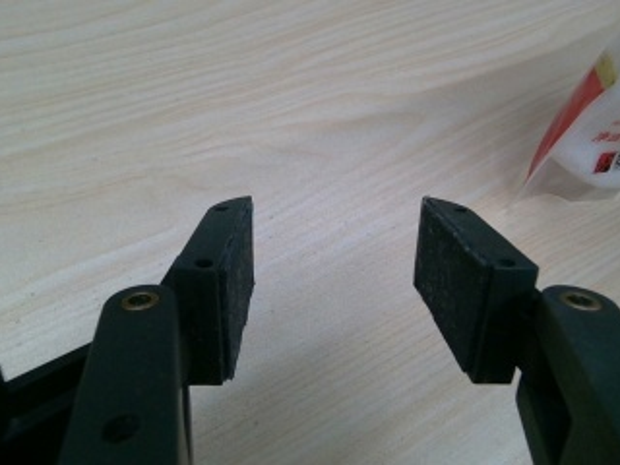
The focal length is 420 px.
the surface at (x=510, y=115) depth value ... 21.3 cm
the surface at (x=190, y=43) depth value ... 21.6 cm
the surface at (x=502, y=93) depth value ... 22.0 cm
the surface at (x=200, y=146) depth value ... 18.1 cm
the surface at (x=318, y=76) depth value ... 21.2 cm
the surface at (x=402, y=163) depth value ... 18.7 cm
